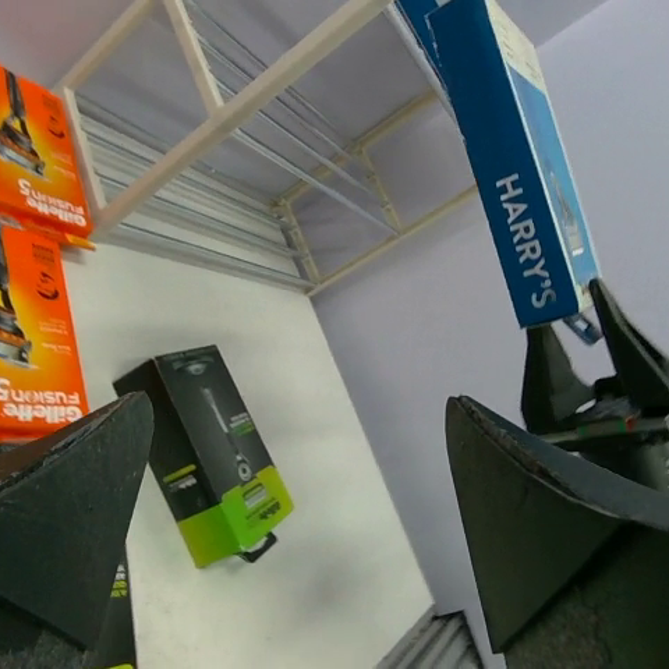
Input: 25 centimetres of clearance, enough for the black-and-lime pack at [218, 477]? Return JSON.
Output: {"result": true}
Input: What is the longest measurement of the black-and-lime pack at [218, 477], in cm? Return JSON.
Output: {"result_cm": 19.8}
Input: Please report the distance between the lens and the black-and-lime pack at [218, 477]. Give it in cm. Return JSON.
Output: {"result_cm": 46.5}
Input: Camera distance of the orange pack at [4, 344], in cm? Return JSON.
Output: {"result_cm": 39.1}
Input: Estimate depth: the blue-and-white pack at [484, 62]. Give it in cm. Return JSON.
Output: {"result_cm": 29.5}
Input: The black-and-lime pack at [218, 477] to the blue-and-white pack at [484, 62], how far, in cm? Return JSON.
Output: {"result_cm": 36.2}
